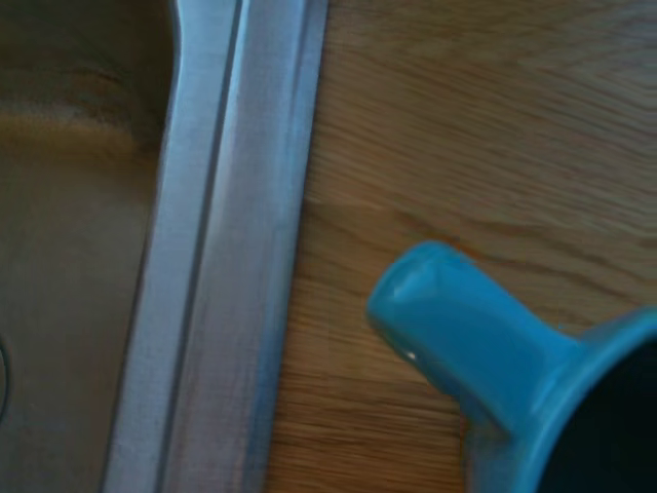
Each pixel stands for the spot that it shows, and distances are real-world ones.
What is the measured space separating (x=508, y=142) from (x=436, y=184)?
0.088 ft

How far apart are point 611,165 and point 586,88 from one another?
0.026 meters

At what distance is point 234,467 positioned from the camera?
16.3cm

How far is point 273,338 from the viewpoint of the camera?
172 mm

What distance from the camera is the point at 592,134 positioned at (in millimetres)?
195

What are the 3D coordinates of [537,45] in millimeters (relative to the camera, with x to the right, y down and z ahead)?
(64, -66, 200)

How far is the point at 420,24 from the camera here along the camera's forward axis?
20.0cm

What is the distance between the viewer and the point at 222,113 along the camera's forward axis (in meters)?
0.181

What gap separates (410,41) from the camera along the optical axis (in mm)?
199

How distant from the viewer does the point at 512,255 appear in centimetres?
18.8

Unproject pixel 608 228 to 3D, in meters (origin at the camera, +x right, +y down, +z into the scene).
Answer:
(0.083, -0.007, 0.190)

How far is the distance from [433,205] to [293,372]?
0.066 m

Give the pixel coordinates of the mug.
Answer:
[482, 348]

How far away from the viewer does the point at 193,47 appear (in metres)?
0.186

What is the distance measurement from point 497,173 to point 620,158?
39 millimetres
